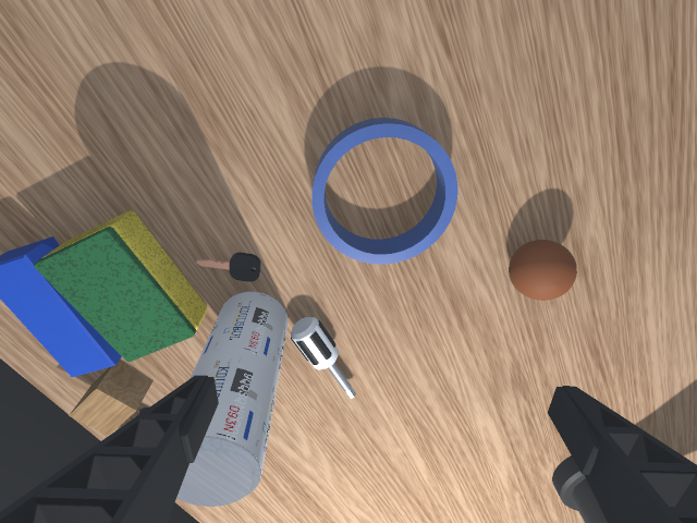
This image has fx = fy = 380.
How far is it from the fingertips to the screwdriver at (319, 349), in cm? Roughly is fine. 19 centimetres
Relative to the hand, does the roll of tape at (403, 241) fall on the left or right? right
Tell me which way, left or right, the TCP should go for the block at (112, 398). left
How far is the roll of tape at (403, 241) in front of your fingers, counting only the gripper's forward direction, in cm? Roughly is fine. 16 centimetres
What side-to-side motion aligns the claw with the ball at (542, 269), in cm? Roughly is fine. right: 11 centimetres
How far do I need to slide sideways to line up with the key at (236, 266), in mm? left: 95 millimetres
